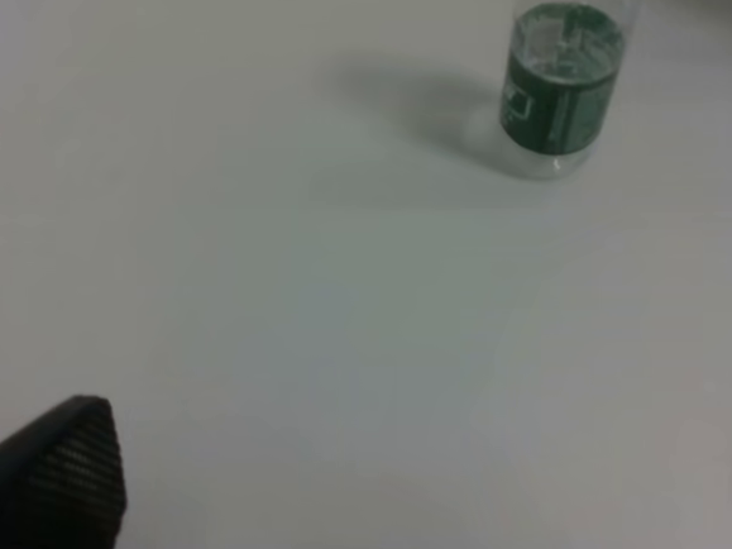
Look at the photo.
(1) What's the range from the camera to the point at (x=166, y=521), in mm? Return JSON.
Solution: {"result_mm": 311}
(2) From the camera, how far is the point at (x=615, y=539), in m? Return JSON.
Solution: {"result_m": 0.304}
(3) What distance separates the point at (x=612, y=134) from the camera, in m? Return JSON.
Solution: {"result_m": 0.431}
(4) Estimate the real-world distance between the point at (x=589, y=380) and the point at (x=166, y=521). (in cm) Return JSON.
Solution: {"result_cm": 19.1}
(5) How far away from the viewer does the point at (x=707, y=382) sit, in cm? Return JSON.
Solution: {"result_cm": 34.5}
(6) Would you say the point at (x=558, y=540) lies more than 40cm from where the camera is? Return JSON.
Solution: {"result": false}
